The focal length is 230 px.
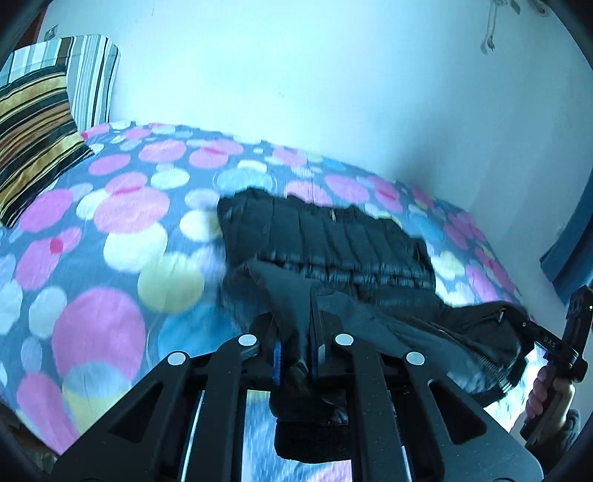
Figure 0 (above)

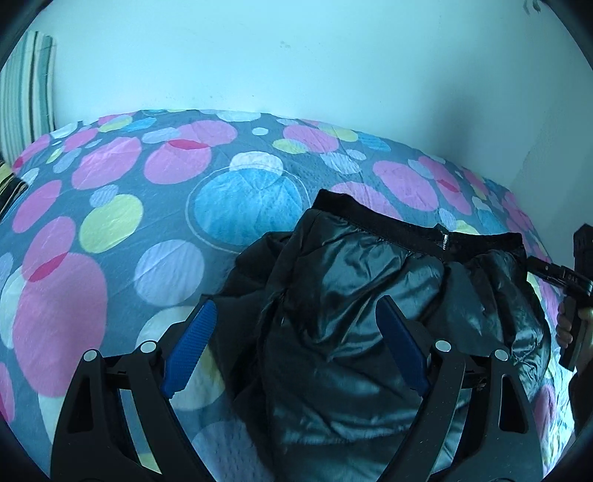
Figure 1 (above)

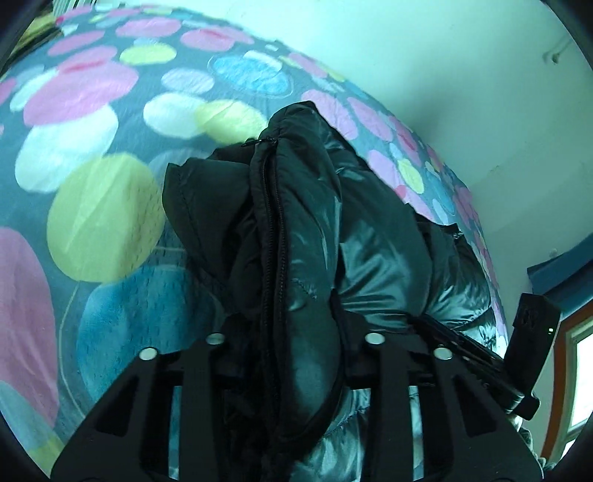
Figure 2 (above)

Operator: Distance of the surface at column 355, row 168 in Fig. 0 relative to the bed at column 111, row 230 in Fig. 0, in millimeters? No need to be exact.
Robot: 832 mm
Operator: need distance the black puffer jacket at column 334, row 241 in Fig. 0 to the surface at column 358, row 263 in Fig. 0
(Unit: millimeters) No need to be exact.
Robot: 56 mm
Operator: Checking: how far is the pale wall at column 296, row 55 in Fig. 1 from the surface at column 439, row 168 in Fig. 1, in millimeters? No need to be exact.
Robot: 478 mm
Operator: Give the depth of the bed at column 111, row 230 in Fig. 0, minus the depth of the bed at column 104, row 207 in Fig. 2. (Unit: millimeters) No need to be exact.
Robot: 189 mm
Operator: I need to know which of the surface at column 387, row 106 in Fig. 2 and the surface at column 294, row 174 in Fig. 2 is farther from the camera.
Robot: the surface at column 387, row 106 in Fig. 2
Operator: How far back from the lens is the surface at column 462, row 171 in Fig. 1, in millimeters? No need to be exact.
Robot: 599 mm
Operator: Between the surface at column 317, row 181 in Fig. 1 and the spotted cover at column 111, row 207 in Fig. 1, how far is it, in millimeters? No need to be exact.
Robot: 309 mm
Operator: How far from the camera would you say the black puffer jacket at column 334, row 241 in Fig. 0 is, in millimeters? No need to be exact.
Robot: 383 mm
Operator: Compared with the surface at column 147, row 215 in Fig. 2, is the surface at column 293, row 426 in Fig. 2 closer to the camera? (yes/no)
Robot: yes
